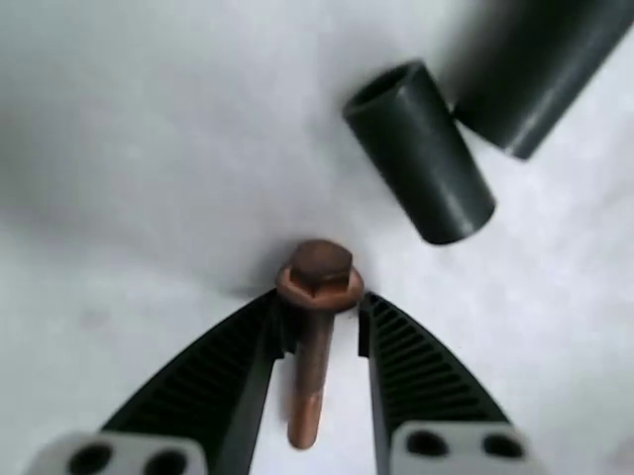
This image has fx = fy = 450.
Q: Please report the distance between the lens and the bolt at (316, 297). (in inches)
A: 4
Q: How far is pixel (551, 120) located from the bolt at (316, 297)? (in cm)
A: 6
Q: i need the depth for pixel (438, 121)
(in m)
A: 0.09
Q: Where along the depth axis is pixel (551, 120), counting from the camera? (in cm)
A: 9
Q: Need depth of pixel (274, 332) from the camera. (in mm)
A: 117
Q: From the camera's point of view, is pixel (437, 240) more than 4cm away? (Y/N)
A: Y
